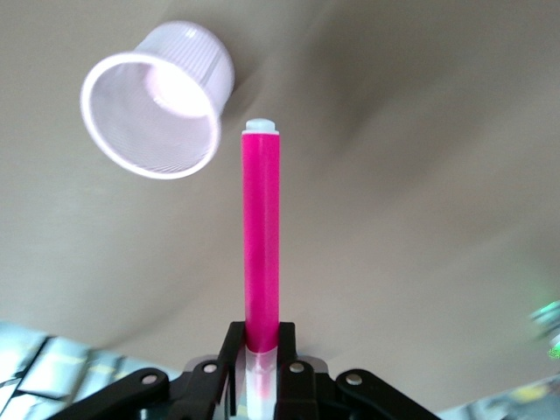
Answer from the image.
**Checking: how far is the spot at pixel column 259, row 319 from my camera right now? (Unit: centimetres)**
14.0

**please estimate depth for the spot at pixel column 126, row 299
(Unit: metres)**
0.512

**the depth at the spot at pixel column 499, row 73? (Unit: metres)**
0.288

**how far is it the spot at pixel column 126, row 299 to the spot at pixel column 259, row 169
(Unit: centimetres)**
47.5

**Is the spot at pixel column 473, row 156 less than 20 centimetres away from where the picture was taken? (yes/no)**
no

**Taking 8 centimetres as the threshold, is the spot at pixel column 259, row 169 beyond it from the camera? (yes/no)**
yes

